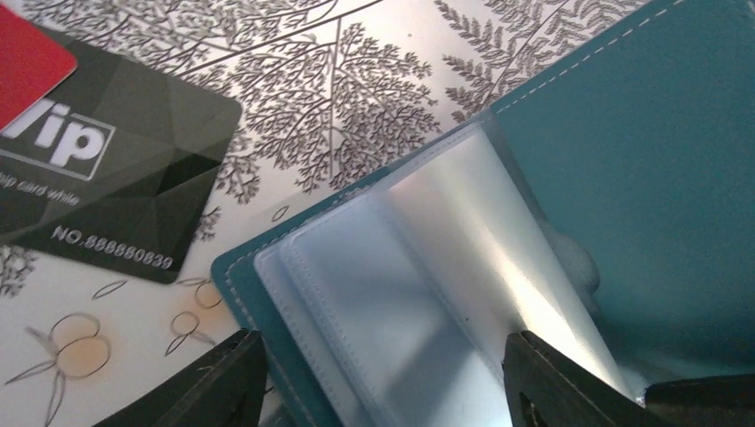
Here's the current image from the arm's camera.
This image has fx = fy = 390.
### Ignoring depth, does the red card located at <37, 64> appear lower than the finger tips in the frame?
No.

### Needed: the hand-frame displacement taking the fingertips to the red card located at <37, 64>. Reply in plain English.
8.8 centimetres to the left, 6.5 centimetres up and 3.0 centimetres forward from the fingertips.

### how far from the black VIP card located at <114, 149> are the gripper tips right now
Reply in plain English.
The black VIP card located at <114, 149> is 8.7 centimetres away.

